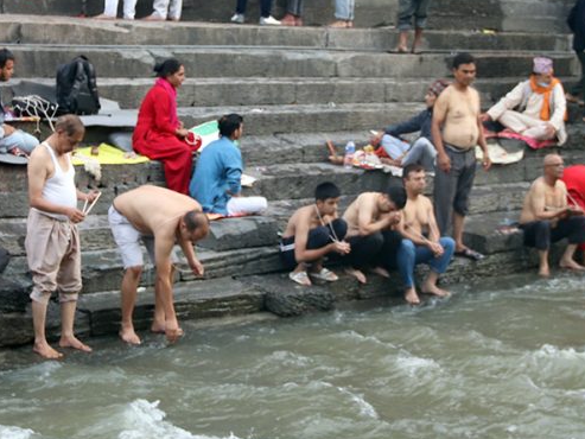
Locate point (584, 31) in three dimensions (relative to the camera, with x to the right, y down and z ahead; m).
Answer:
(3.09, -2.00, 13.60)

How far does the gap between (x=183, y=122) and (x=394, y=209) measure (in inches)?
94.3

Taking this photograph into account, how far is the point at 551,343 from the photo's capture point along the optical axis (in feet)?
30.5

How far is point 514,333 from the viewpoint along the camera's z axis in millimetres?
9468

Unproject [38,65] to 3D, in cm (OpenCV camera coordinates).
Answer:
(-224, -135, 1113)

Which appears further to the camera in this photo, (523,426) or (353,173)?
(353,173)

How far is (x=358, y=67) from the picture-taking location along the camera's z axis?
1331 cm

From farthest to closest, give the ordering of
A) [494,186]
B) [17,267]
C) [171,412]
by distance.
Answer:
[494,186] > [17,267] > [171,412]

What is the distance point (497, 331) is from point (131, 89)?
13.0ft

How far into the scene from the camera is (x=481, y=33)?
49.4 feet

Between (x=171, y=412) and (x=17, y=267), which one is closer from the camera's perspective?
(x=171, y=412)

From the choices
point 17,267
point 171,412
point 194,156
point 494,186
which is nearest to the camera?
point 171,412

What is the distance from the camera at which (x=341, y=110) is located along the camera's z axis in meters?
12.4

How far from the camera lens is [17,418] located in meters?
7.15

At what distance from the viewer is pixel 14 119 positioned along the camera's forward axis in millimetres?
10095

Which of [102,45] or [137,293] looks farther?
[102,45]

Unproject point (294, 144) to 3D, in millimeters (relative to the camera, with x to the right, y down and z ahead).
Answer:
(21, -684, 11558)

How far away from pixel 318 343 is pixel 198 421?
1.76 meters

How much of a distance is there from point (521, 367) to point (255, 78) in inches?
195

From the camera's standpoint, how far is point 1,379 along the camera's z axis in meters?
7.73

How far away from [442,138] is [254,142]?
1724mm

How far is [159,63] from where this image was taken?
10728 millimetres

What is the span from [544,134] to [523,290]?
2687 millimetres
